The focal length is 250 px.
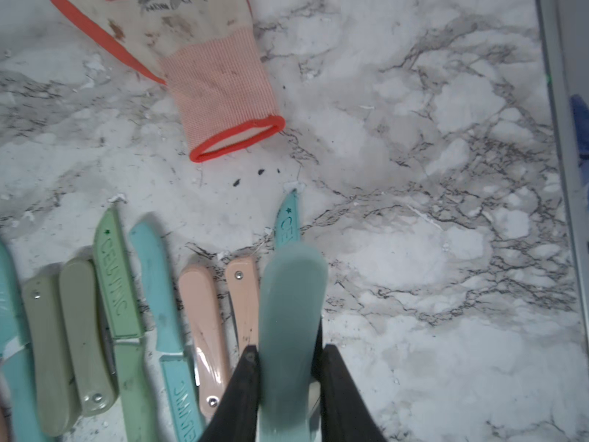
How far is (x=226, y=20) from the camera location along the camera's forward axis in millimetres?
164

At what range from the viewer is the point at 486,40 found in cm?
20.3

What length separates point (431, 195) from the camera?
0.196 m

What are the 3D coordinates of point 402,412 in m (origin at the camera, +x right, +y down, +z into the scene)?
(0.081, 0.135, 0.192)

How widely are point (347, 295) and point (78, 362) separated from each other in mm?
188

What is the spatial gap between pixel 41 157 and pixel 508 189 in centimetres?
34.9

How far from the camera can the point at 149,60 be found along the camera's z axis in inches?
6.39

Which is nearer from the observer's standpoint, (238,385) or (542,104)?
(238,385)

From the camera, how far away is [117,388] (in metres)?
0.166

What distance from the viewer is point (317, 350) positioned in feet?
0.298

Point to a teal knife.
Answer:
(292,303)

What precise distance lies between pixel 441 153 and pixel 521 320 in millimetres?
137

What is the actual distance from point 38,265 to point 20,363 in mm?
59

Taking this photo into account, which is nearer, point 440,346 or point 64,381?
point 64,381

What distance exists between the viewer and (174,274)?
17.5 centimetres

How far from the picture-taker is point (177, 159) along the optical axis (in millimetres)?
176

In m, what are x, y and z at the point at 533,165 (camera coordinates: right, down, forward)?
(0.189, -0.041, 0.205)
